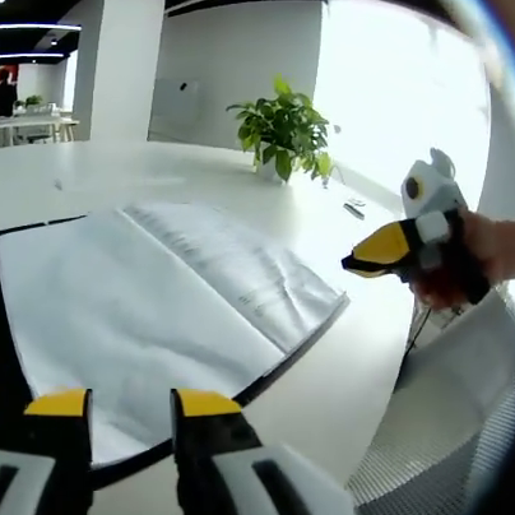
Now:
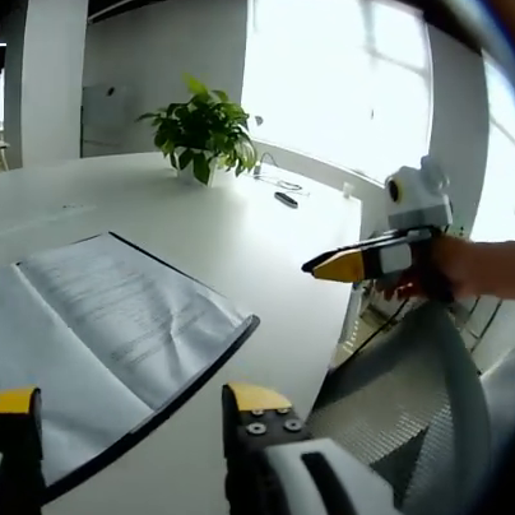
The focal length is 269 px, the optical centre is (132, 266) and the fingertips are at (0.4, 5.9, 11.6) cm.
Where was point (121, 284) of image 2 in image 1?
[233, 243]
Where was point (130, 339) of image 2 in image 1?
[251, 289]
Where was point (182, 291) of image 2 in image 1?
[288, 259]
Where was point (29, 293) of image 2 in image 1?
[142, 235]
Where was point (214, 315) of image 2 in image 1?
[318, 283]
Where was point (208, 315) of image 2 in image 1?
[313, 283]
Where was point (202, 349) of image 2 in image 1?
[314, 309]
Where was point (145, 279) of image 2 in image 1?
[254, 244]
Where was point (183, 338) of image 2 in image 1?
[297, 296]
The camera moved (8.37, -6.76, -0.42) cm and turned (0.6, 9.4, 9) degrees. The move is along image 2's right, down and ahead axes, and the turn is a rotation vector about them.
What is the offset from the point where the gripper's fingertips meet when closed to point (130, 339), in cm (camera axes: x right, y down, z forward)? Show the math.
Same point in image 1: (251, 289)
Lens distortion: too large to triangulate
Depth by eye ≈ 27.6 cm
Right of the camera ≈ -0.1 cm
Down from the camera ≈ 7.7 cm
From the fingertips = (right, down, depth) − fingertips = (-0.1, 7.7, 27.6) − (0.4, 5.9, 11.6) = (-0.5, 1.8, 16.0) cm
Between the fingers? no
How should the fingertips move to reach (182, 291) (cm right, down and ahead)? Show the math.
Same point in image 1: (288, 259)
Lens distortion: too large to triangulate
Depth by eye ≈ 35.2 cm
Right of the camera ≈ 6.8 cm
Down from the camera ≈ 3.3 cm
From the fingertips = (right, down, depth) − fingertips = (6.8, 3.3, 35.2) − (0.4, 5.9, 11.6) = (6.4, -2.6, 23.6) cm
Between the fingers? no
